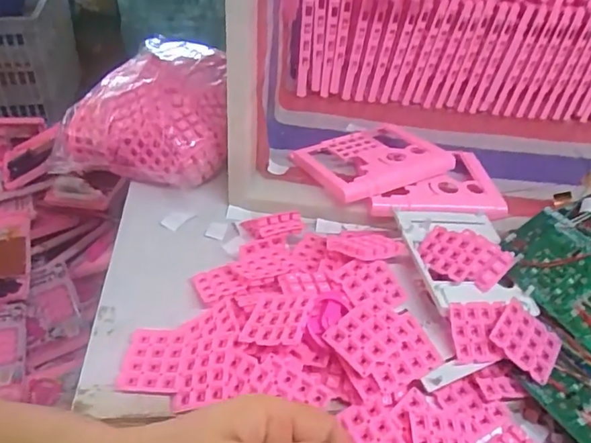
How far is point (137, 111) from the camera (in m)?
0.60
